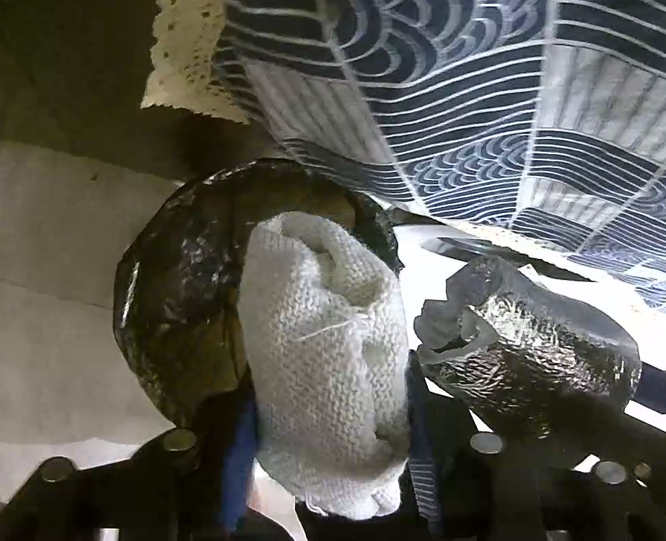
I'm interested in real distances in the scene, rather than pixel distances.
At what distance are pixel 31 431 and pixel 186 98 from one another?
80.4 cm

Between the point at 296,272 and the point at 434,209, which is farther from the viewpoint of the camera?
the point at 434,209

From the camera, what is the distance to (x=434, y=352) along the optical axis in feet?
0.441

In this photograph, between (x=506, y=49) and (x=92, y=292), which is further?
(x=92, y=292)

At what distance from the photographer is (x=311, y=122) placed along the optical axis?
18.2 cm

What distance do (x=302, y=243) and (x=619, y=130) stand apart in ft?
0.504

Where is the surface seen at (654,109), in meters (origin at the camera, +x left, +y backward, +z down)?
(-0.126, -0.121, -0.062)

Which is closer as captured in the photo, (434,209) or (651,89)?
(651,89)

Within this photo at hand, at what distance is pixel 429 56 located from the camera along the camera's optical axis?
4.54 inches

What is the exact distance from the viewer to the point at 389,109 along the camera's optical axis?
5.90 inches

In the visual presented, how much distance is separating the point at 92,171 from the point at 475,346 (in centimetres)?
78.2

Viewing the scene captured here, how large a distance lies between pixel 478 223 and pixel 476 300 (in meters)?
0.237

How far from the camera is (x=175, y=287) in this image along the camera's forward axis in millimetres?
364

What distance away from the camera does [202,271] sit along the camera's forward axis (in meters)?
0.388

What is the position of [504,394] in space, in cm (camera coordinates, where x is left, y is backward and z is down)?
(-5.8, -13.0, 4.2)

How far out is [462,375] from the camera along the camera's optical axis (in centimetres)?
13.3

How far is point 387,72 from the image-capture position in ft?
0.411
